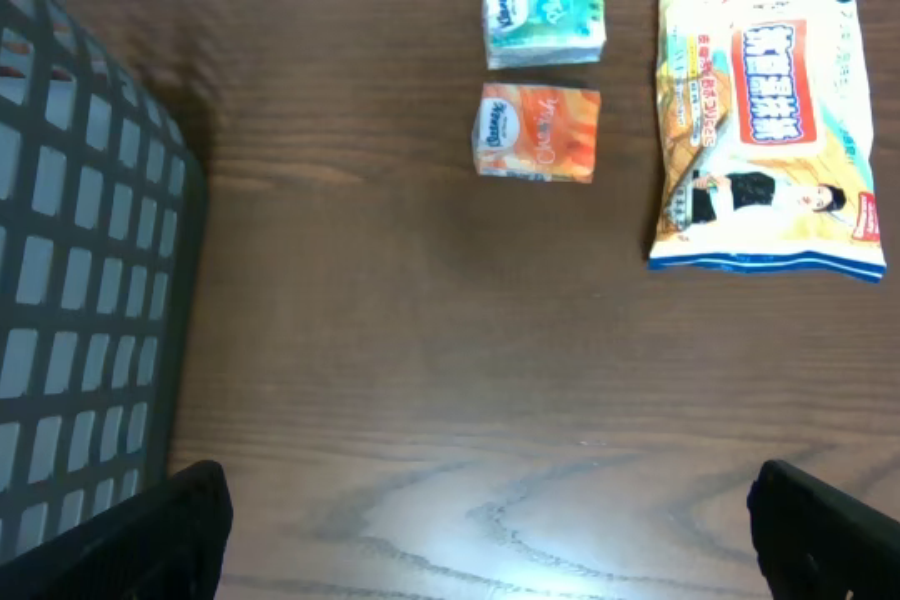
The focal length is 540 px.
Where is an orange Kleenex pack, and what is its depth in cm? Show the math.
Location: (537, 119)
Edges: (475, 128), (595, 137)
Apparent size = √((595 − 475)² + (137 − 128)²) = 120 px
Real size ≈ 7.2 cm
Depth = focal length × real size ÷ apparent size = 540 × 7.2 ÷ 120 = 32.4 cm
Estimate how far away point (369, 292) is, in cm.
34.6
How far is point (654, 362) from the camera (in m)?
0.33
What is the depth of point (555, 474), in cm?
32.8
